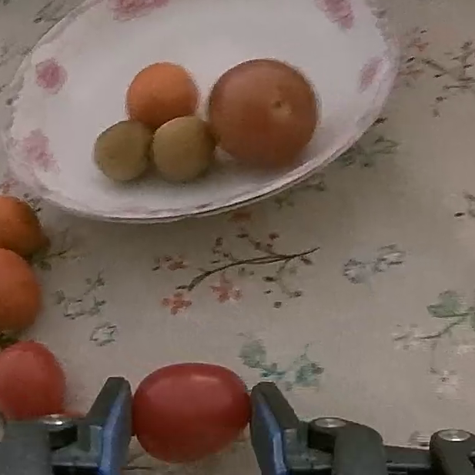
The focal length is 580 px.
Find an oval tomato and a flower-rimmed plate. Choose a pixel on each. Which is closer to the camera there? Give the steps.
Oval tomato: pixel (189, 409), depth ≈ 13.3 cm
Flower-rimmed plate: pixel (202, 13), depth ≈ 29.3 cm
Depths: 13.3 < 29.3
Closer to the camera: oval tomato
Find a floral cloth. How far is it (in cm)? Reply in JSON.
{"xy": [454, 273], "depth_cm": 19.1}
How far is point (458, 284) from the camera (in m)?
0.188
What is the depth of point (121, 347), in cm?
21.2
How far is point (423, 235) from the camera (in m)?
0.202
